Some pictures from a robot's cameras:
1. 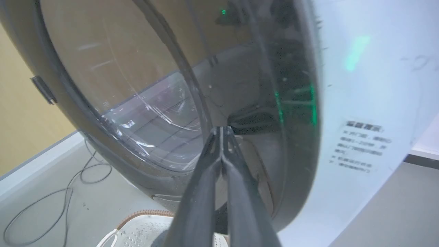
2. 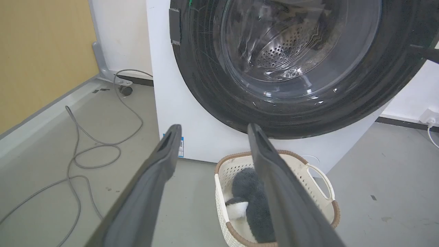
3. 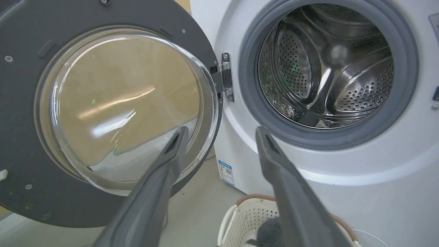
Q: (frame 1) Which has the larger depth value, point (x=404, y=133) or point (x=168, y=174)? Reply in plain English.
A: It's point (x=168, y=174).
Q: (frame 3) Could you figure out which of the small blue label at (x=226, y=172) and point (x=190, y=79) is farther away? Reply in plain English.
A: The small blue label at (x=226, y=172), I'd say.
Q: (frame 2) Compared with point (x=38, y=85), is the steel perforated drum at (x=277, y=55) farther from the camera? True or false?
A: false
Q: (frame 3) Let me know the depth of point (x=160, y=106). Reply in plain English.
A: Roughly 38.6 cm.
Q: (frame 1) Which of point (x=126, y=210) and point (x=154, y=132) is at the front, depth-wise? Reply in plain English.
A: Point (x=154, y=132) is nearer the lens.
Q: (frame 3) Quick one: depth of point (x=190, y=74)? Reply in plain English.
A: I'd estimate 40.2 cm.
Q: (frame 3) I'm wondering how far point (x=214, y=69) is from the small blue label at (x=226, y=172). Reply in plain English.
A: 42.4 cm
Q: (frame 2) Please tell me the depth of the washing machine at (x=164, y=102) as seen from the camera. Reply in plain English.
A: That's 47.2 cm.
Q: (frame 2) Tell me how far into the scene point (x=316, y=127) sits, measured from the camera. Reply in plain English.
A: It's about 42.6 cm away.
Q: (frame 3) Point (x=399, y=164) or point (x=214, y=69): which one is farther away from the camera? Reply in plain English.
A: Point (x=214, y=69) is further away.
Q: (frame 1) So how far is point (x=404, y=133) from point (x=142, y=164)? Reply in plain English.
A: Around 35.8 cm.
